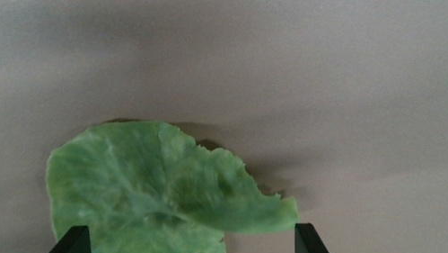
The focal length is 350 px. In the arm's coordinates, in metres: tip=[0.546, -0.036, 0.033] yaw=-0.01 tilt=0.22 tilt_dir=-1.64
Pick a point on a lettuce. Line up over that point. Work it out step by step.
Lettuce: at (158, 205)
Spot straight below the gripper: (197, 188)
Offset right in the image ≈ -0.024 m
Offset up in the image ≈ -0.014 m
Image right, in the arm's axes = (cos(yaw), sin(yaw)) = (cos(-0.01), sin(-0.01)) = (1.000, -0.010)
Image up, in the arm's axes = (-sin(yaw), cos(yaw)) = (0.010, 1.000)
Move = offset right × image right + offset up × image up = -0.024 × (1.000, -0.010) + (-0.014) × (0.010, 1.000) = (-0.024, -0.014) m
Goal = tip + move = (0.546, -0.036) + (-0.024, -0.014) = (0.522, -0.050) m
Distance to move = √((-0.024)² + (-0.014)²) = 0.028 m
Lined up already (within 0.02 m)? 0.028 ≥ 0.02, so no
